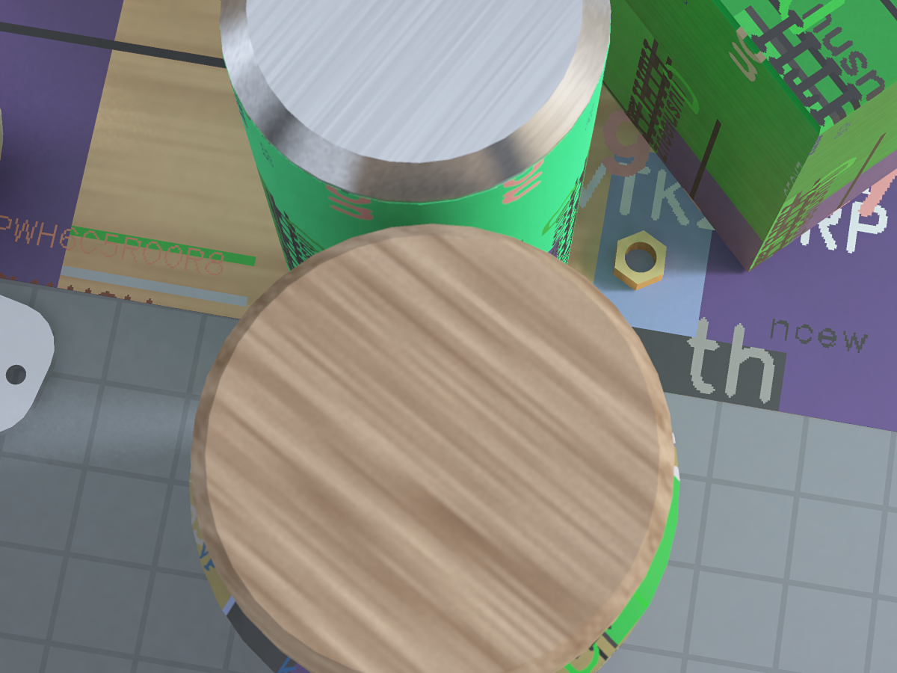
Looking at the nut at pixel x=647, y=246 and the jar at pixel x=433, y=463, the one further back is the nut.
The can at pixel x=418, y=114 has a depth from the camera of 26.3 centimetres.
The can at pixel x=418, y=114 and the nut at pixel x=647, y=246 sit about 13.9 centimetres from each other.
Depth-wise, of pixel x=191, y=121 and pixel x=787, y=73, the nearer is pixel x=787, y=73.
